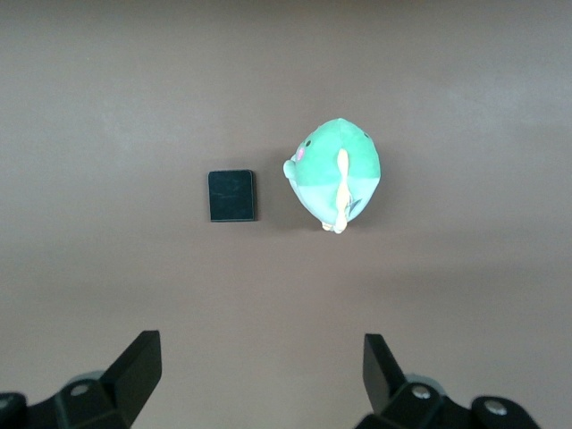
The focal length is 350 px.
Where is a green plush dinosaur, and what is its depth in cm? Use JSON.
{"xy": [332, 172], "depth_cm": 38.7}
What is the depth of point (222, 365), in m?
0.619
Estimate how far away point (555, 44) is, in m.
0.525
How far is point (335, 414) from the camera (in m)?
0.624
